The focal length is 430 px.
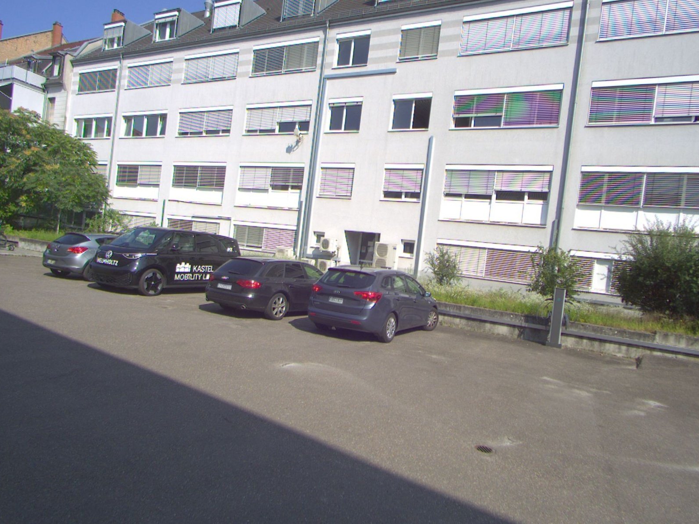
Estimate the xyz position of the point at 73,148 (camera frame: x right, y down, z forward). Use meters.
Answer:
(-16.69, -6.57, 26.98)

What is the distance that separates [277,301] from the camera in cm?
1022

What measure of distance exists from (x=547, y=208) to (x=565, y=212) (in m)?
0.69

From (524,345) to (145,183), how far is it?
24988mm

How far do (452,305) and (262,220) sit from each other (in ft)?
43.7

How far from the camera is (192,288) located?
14.8 metres

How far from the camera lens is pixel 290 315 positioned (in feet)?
37.5

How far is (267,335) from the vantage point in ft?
27.1

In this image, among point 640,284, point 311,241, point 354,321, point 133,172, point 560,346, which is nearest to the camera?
point 354,321

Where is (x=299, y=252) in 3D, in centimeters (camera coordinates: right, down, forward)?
(-248, -46, 2171)

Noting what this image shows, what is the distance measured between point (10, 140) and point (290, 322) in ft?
77.0

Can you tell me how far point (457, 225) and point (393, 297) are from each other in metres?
10.0

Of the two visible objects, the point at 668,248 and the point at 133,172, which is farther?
the point at 133,172

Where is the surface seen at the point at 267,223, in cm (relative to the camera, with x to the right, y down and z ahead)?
(-427, -191, 2281)

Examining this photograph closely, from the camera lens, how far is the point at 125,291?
40.4ft

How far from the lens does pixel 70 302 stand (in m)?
9.44

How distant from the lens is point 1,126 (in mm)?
24625

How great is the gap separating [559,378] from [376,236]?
1483 cm

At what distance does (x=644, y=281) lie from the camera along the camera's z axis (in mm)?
11177

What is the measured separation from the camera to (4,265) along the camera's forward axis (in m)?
15.9

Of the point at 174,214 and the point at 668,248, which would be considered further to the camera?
the point at 174,214

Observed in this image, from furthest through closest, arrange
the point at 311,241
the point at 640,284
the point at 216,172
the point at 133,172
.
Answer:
the point at 133,172, the point at 216,172, the point at 311,241, the point at 640,284

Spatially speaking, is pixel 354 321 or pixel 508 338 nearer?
pixel 354 321
